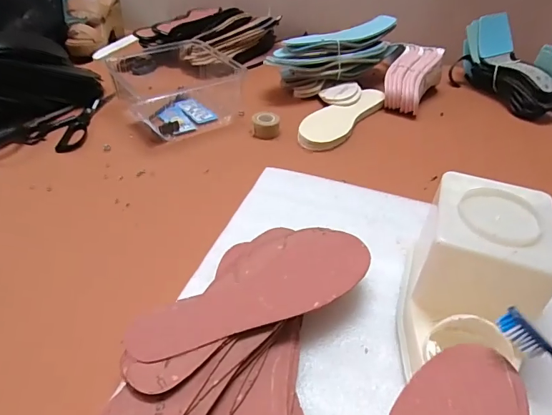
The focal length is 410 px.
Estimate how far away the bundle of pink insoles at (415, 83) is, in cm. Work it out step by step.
Edges: (414, 44), (414, 116)
Actual span ≈ 13.1 cm
Span in the image = 116 − 44 = 72 px
Depth = focal length × actual span / span in the image = 410 × 13.1 / 72 = 74.6 cm
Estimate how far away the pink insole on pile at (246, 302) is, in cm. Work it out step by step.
Edges: (125, 337), (371, 255)
Actual span ≈ 24.0 cm
Span in the image = √((371 − 125)² + (337 − 255)²) = 259 px
Depth = focal length × actual span / span in the image = 410 × 24.0 / 259 = 38.0 cm
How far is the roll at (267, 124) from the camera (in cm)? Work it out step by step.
Edges: (265, 111), (265, 140)
Actual span ≈ 4.5 cm
Span in the image = 140 − 111 = 29 px
Depth = focal length × actual span / span in the image = 410 × 4.5 / 29 = 63.6 cm
